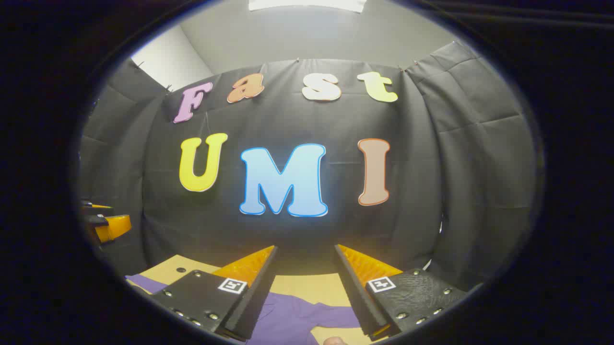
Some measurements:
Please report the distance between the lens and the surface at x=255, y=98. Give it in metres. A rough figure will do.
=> 0.68 metres
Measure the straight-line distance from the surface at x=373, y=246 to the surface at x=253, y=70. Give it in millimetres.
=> 1333 millimetres
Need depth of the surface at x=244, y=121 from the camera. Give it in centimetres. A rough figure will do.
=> 66 centimetres
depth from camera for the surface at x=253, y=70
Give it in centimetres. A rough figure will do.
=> 73 centimetres
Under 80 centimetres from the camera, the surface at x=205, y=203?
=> yes
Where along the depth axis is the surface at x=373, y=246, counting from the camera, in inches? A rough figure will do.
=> 23 inches
